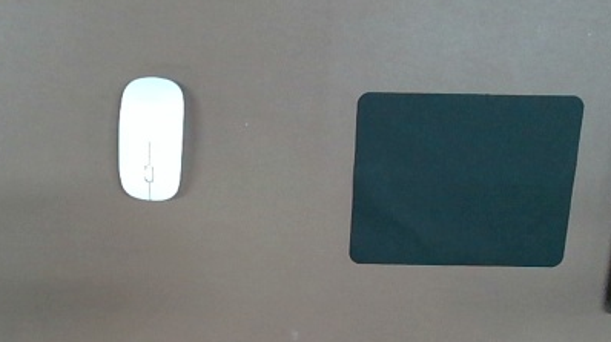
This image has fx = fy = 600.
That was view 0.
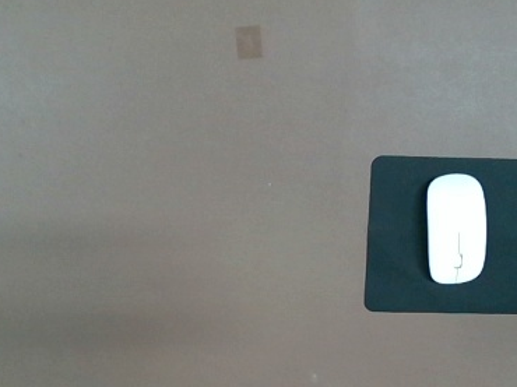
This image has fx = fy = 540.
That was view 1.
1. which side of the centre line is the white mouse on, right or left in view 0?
Left.
